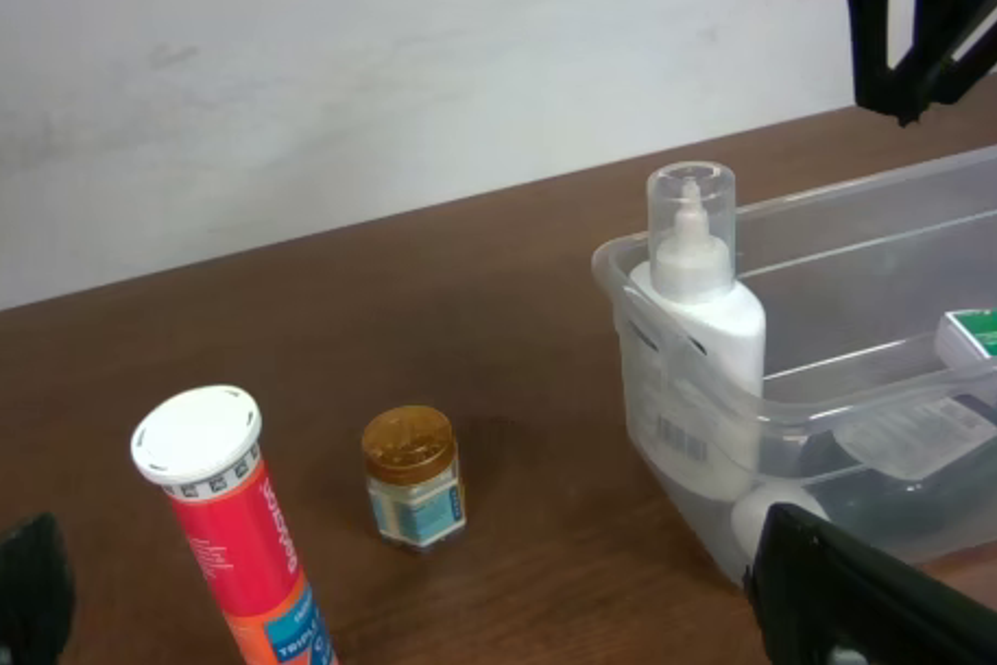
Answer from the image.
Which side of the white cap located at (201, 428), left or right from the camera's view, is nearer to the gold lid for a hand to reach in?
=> right
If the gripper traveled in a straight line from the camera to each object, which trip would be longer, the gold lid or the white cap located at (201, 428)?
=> the gold lid
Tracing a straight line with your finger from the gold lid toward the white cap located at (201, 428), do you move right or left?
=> left
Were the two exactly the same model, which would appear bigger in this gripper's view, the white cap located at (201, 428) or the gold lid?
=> the white cap
